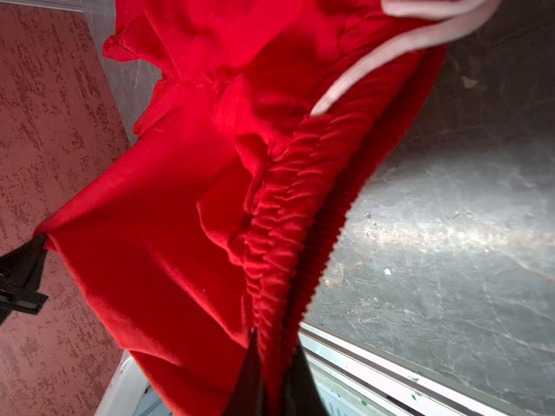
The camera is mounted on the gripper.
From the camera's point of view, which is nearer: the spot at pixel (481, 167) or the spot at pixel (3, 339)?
spot at pixel (481, 167)
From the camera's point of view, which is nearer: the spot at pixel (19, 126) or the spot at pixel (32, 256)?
spot at pixel (32, 256)
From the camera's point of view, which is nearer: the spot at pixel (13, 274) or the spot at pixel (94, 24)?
spot at pixel (13, 274)
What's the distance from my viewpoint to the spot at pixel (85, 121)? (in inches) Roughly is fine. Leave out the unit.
25
